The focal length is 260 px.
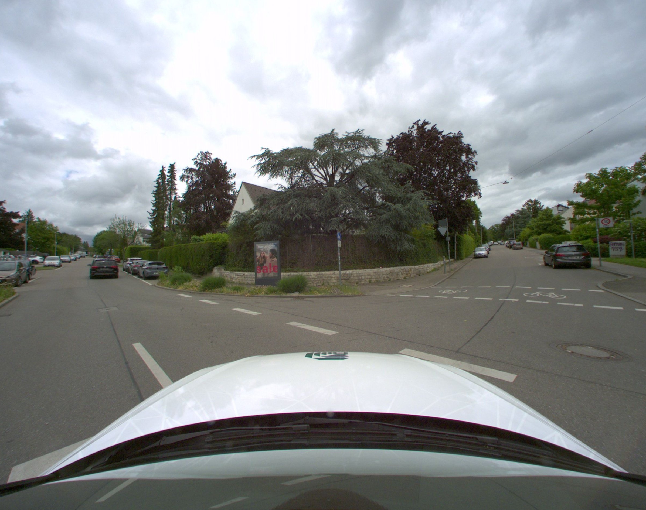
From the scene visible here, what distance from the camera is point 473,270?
20810 mm

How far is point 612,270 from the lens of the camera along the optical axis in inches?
531

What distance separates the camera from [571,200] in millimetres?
32466

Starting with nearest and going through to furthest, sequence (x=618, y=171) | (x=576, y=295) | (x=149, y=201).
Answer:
(x=576, y=295)
(x=618, y=171)
(x=149, y=201)

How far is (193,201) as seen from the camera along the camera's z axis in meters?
42.5

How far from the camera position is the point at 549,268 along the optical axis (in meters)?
17.1

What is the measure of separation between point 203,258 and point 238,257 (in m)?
3.12

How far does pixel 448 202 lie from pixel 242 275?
2255cm

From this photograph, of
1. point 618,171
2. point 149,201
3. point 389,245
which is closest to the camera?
point 389,245

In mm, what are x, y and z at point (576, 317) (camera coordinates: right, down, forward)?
(5677, 1365, 5859)

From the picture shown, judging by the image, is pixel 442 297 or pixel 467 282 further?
pixel 467 282

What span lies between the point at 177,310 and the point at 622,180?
44761mm

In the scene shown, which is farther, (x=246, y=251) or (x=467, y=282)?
(x=246, y=251)

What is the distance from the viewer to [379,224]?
1680cm

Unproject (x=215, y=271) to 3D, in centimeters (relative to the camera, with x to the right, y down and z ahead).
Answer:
(-788, 115, 1911)

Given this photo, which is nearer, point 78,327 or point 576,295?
point 78,327

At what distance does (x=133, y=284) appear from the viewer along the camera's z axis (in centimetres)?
1709

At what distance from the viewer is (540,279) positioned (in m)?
12.5

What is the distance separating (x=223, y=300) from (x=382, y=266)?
10384mm

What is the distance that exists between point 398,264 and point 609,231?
2815 cm

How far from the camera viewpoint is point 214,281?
13.2 meters

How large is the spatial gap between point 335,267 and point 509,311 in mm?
10617

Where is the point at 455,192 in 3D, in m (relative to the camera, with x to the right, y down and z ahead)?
(16.00, -7.47, 31.61)
